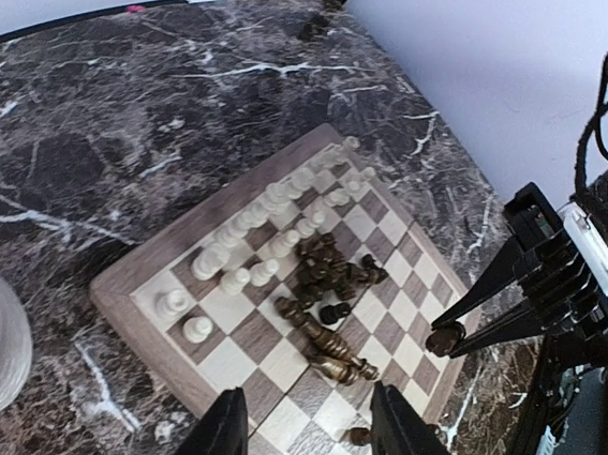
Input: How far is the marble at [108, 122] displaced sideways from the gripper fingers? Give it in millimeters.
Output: Left by 170 mm
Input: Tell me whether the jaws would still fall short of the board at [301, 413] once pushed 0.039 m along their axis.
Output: Yep
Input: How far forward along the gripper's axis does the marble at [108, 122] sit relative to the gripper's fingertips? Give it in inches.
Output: 9 in
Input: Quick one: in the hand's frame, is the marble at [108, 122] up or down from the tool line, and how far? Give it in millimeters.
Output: Up by 41 mm
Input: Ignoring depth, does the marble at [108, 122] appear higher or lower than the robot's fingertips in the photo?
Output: Higher
